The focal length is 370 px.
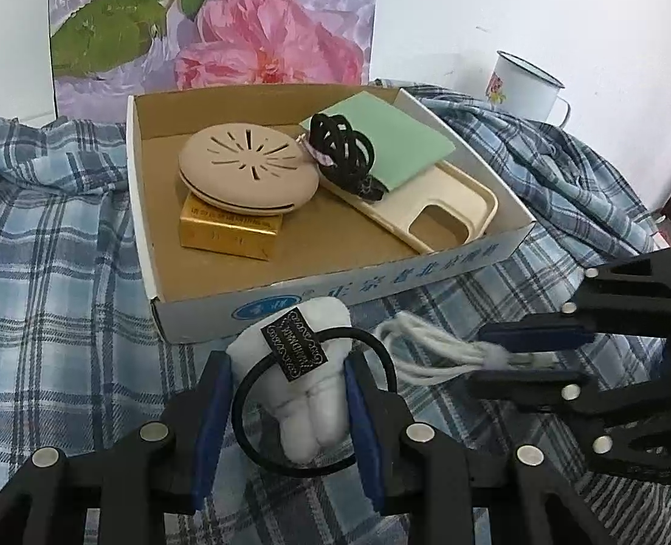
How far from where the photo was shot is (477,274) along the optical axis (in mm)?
240

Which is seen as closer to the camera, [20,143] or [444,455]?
[444,455]

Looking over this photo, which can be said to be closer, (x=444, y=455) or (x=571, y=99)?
(x=444, y=455)

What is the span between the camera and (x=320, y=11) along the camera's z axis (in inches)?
10.96

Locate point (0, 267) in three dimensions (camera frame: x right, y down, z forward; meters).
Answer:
(-0.186, -0.002, 0.147)

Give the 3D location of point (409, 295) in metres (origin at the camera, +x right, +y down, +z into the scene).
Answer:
(0.043, 0.013, 0.214)

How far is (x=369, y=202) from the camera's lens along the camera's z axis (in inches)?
9.63

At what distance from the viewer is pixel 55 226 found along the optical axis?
0.178 metres

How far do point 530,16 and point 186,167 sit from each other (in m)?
0.613

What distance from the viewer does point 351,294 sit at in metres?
0.182

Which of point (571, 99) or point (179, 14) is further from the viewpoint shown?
point (571, 99)

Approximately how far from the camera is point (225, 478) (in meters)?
0.120

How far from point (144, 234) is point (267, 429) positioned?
0.097 m

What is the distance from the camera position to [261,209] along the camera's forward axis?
18.4 cm

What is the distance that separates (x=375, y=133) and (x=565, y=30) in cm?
60.0

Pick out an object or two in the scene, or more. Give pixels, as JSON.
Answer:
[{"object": "plush hair tie", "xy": [312, 378]}]

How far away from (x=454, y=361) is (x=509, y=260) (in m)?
0.130

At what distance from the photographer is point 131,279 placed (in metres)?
0.172
